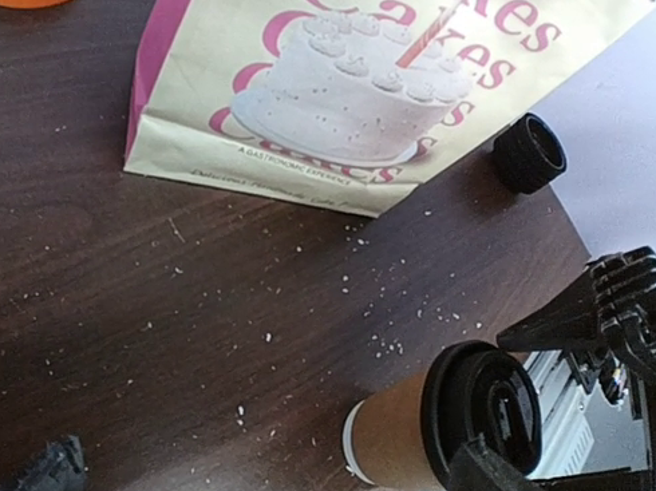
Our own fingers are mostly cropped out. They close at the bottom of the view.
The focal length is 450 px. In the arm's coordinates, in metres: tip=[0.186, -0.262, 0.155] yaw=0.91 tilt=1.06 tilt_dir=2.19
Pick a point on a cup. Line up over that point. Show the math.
Cup: at (403, 434)
Spot straight below the gripper: (140, 477)
Offset right in the image ≈ 0.115 m
Offset up in the image ≈ 0.023 m
Image right, in the arm's axes = (cos(yaw), sin(yaw)) = (cos(0.91), sin(0.91)) = (0.614, 0.790)
Image up, in the arm's axes = (-sin(yaw), cos(yaw)) = (-0.790, 0.614)
Move = offset right * image right + offset up * image up = 0.115 * (0.614, 0.790) + 0.023 * (-0.790, 0.614) = (0.052, 0.105) m
Goal = tip + move = (0.186, -0.262) + (0.052, 0.105) = (0.238, -0.157) m
Distance to move = sqrt(0.052^2 + 0.105^2) = 0.117 m
Lined up already (within 0.02 m)? 0.117 >= 0.02, so no
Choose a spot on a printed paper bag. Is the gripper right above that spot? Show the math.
Printed paper bag: at (332, 52)
Spot straight below the gripper: (140, 477)
Offset right in the image ≈ 0.032 m
Offset up in the image ≈ 0.172 m
Image right, in the arm's axes = (cos(yaw), sin(yaw)) = (cos(0.91), sin(0.91)) = (0.614, 0.790)
Image up, in the arm's axes = (-sin(yaw), cos(yaw)) = (-0.790, 0.614)
Move = offset right * image right + offset up * image up = 0.032 * (0.614, 0.790) + 0.172 * (-0.790, 0.614) = (-0.116, 0.131) m
Goal = tip + move = (0.186, -0.262) + (-0.116, 0.131) = (0.070, -0.131) m
Distance to move = sqrt((-0.116)^2 + 0.131^2) = 0.175 m
Lined up (within 0.02 m)? 0.175 >= 0.02, so no
